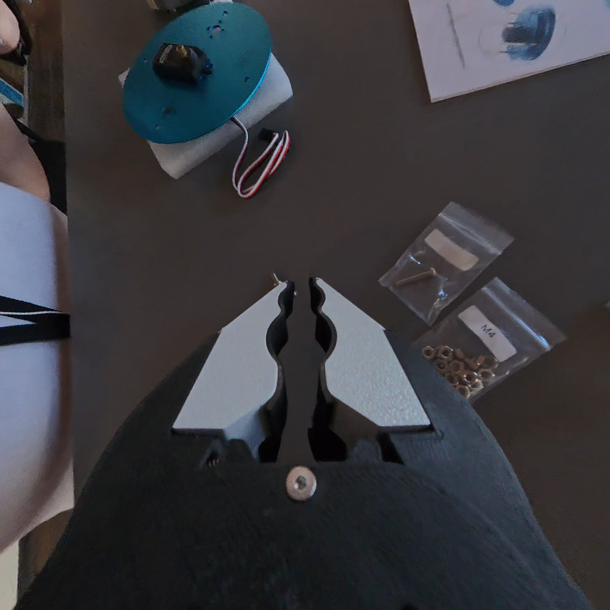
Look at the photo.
Does point (207, 109) lie beyond 0.092 metres of the camera?
Yes.

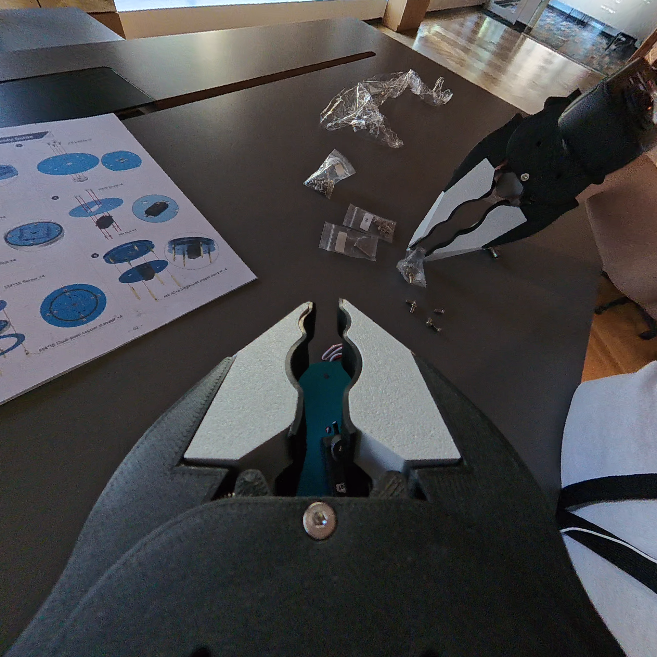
Does point (653, 376) lie beyond 0.5 metres of the camera?
No.

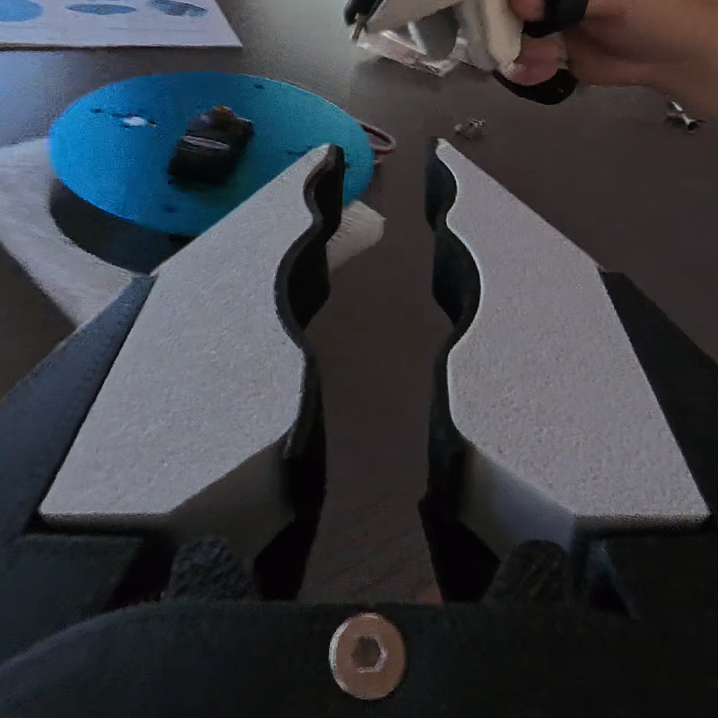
Does point (225, 196) lie beyond 0.1 metres of the camera?
Yes.

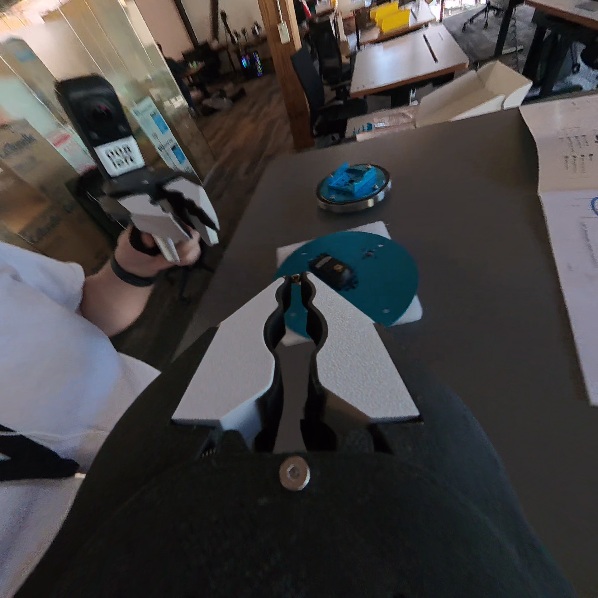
Does point (274, 26) lie beyond 1 metre of the camera?
Yes.

